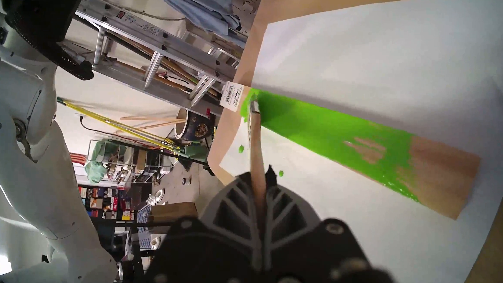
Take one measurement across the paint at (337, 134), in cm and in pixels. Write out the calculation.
True size ~ 3.7 cm
Opposite edges: (327, 157), (348, 114)
Size in pixels = sqrt((348 - 327)**2 + (157 - 114)**2) = 48 px
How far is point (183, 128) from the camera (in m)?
2.064
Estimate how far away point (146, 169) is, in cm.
291.4
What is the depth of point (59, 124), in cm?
196.9
